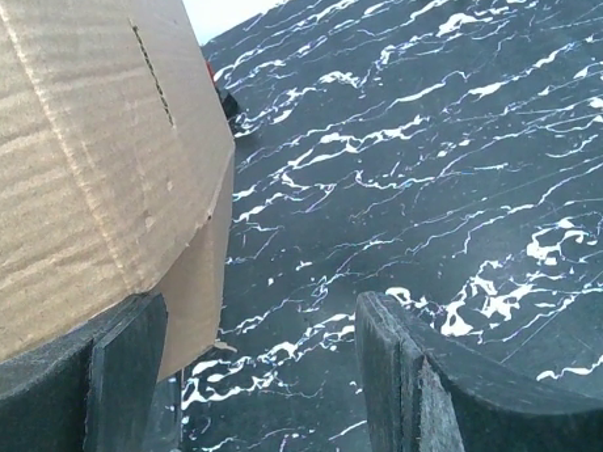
How far must I push the gripper forward so the fingertips line up with the cardboard at pixel 49,142? Tell me briefly.
Answer: The cardboard at pixel 49,142 is 15 mm ahead.
lateral offset of the cardboard at pixel 49,142 from the gripper fingers? Tell me briefly.
Answer: About 48 mm left, I think.
